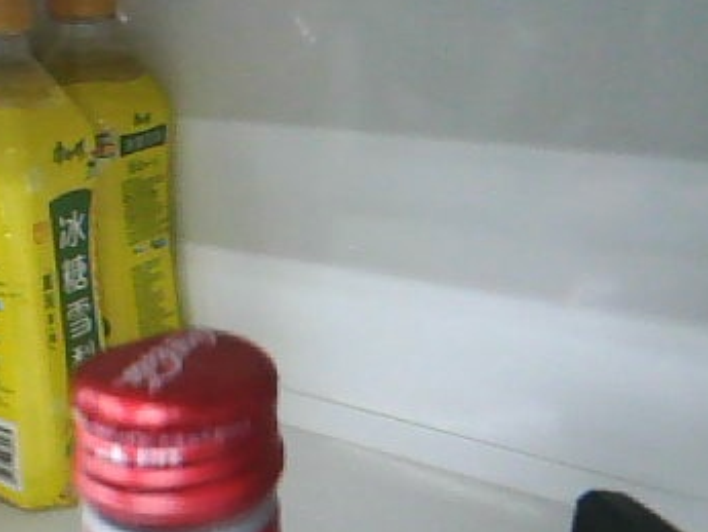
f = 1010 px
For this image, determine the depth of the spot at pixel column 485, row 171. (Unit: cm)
The spot at pixel column 485, row 171 sits 42.2 centimetres from the camera.
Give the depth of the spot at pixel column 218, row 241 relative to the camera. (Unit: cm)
Measured from the camera, the spot at pixel column 218, row 241 is 49.2 centimetres away.
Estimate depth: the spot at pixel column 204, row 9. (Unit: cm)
The camera is separated from the spot at pixel column 204, row 9 by 45.8 centimetres.
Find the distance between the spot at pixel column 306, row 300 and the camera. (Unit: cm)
The distance from the camera to the spot at pixel column 306, row 300 is 48.3 centimetres.
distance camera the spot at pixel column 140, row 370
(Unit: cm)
The spot at pixel column 140, row 370 is at a depth of 12.9 centimetres.
